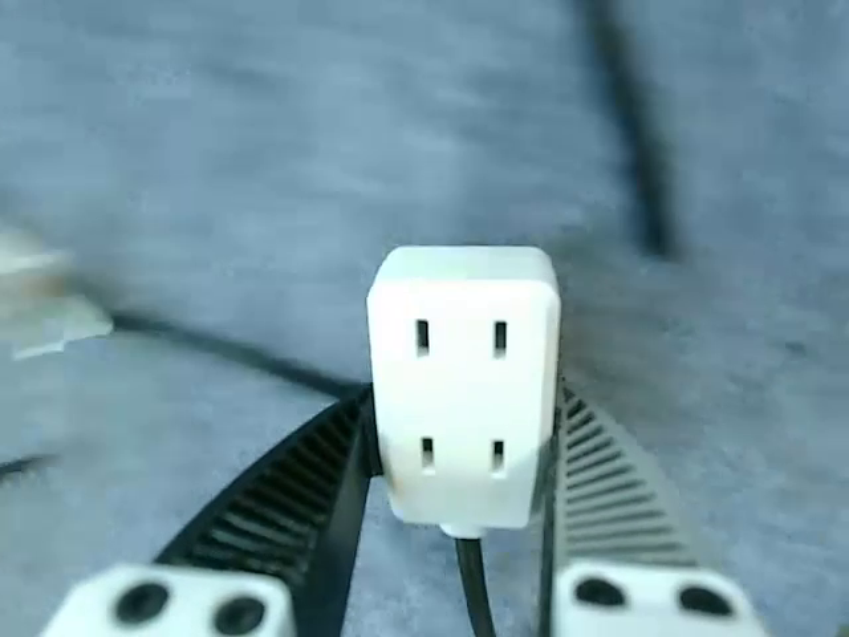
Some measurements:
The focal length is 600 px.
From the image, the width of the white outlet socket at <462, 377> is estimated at 3.3 centimetres.
